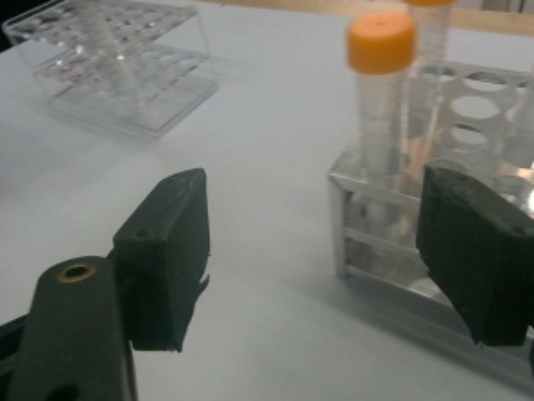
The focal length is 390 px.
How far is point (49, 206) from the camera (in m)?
0.271
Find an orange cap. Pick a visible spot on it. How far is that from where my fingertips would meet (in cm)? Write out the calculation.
Where the fingertips would meet: pixel (317, 223), depth: about 11.2 cm
Orange cap: pixel (382, 31), depth: about 11.3 cm
Ahead = object depth - fingertip depth = 11.3 - 11.2 = 0.1 cm
Right of the fingertips: about 1.9 cm
Down from the fingertips: about -5.6 cm
Total distance = sqrt(ahead^2 + right^2 + down^2) = sqrt(0.1^2 + 1.9^2 + (-5.6)^2) = 5.9 cm
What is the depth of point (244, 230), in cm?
23.5
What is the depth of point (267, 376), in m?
0.173
